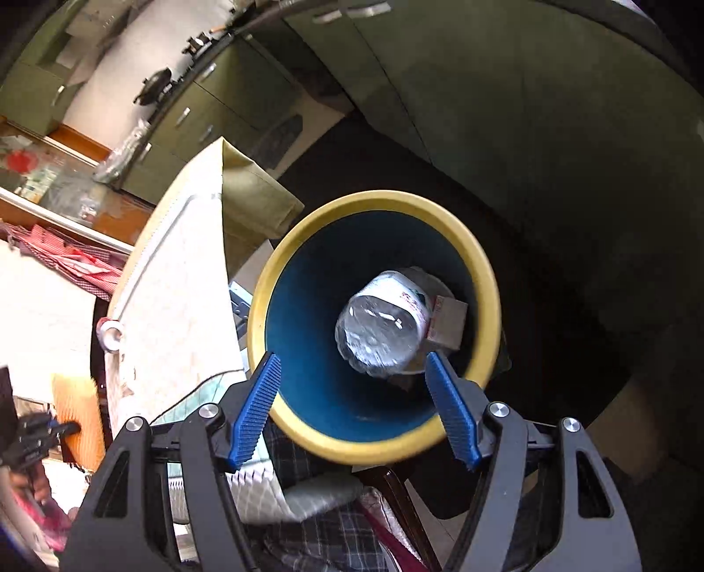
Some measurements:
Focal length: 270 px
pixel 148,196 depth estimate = 1462 mm
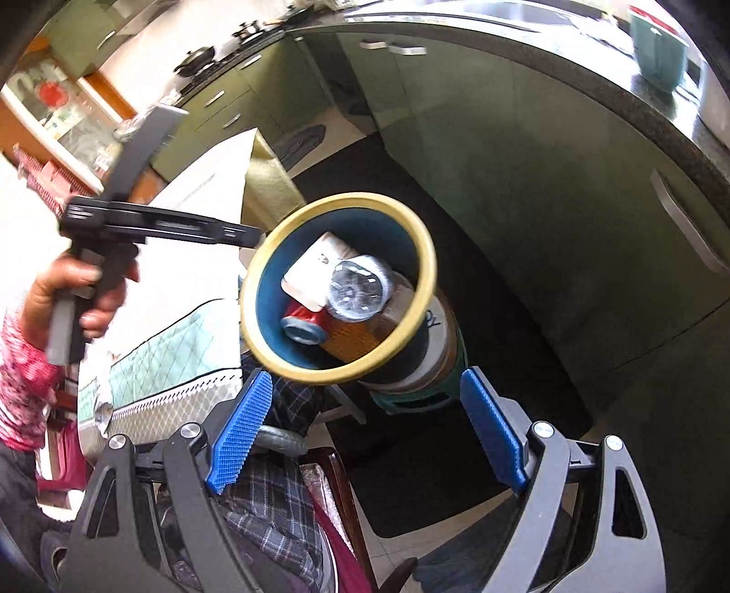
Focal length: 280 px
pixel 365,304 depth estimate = 274 mm
